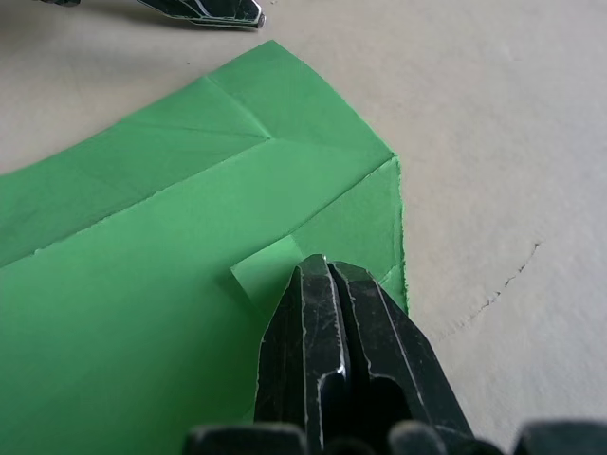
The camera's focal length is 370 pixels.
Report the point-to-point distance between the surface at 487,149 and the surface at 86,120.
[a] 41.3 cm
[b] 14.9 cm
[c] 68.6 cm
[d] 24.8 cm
[b]
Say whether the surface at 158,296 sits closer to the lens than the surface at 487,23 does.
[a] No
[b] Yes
[b]
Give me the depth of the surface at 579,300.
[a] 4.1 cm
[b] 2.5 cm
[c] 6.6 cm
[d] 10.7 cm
[d]
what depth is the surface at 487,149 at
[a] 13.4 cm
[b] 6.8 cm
[a]
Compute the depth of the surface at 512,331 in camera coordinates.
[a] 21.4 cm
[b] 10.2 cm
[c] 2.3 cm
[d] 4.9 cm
[b]
